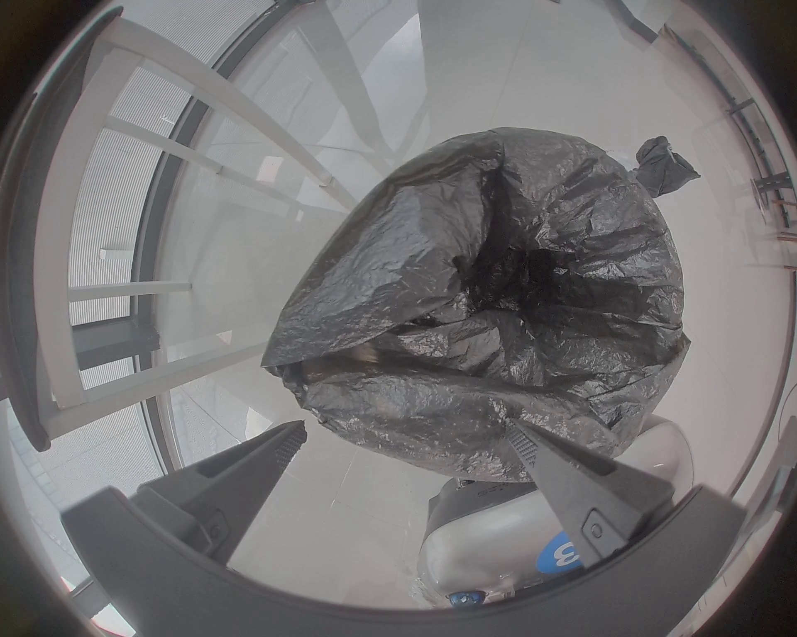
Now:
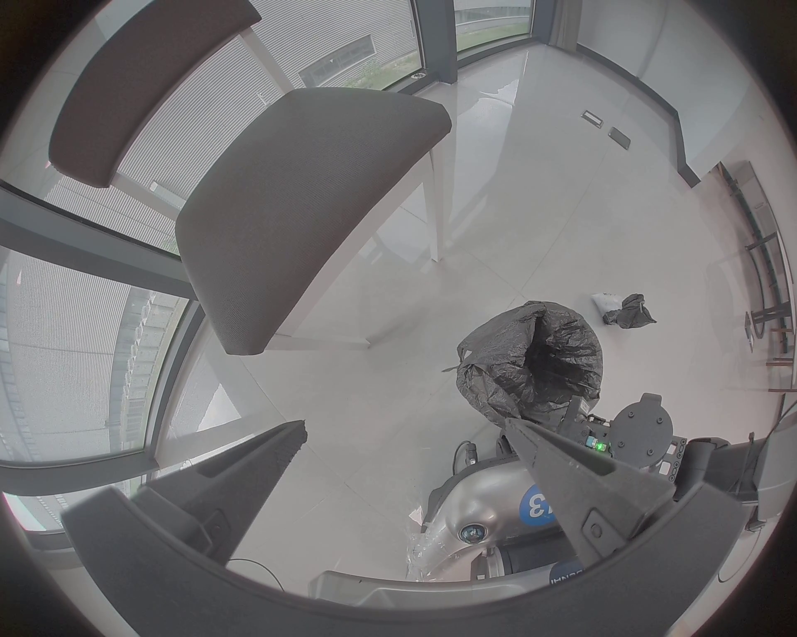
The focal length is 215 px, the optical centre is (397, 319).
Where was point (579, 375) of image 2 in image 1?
[635, 302]
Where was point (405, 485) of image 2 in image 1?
[401, 496]
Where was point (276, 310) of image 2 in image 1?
out of view
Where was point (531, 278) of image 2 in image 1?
hidden
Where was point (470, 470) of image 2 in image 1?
[448, 514]
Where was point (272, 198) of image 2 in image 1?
out of view
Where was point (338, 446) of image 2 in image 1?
[310, 469]
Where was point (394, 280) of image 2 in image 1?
[281, 241]
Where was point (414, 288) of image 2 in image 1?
[309, 240]
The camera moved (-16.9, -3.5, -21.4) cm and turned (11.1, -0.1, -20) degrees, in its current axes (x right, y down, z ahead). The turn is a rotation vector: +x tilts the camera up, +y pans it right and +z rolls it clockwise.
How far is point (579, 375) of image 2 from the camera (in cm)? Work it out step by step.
Match in image 1: (635, 302)
Lens distortion: too large to triangulate
Depth by eye ≈ 31.6 cm
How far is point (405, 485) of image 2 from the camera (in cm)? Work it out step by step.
Match in image 1: (401, 496)
Lens distortion: too large to triangulate
Depth by eye ≈ 54.3 cm
